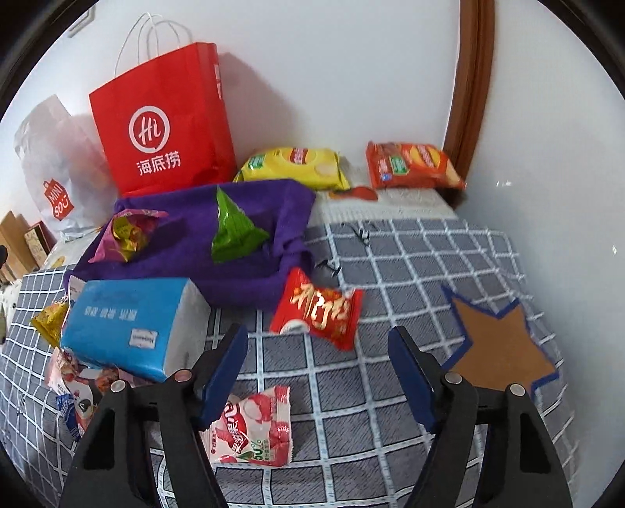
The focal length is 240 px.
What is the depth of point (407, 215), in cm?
33.5
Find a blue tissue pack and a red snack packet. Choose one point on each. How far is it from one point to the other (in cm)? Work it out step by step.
Blue tissue pack: at (144, 327), depth: about 14.4 cm
Red snack packet: at (328, 314), depth: about 18.6 cm
Gap across the image: about 14.0 cm
Depth gap = 18.6 - 14.4 = 4.2 cm
Total distance = sqrt(gap across the image^2 + depth gap^2) = sqrt(14.0^2 + 4.2^2) = 14.6 cm
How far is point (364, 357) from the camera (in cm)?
18.9
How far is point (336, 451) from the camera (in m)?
0.137
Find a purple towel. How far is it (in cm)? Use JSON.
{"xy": [278, 207], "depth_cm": 32.3}
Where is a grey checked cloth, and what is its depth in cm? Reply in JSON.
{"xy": [361, 450], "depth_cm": 13.4}
